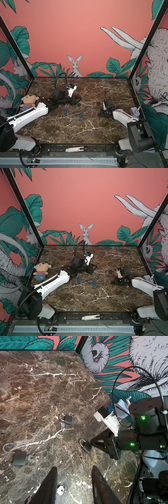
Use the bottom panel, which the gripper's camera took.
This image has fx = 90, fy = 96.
The alignment correction needed for the spare key @ [60, 489] in the gripper's frame is 3.2 cm left and 19.5 cm down.
From the viewpoint of this photo, the spare key @ [60, 489] is 25.8 cm away.
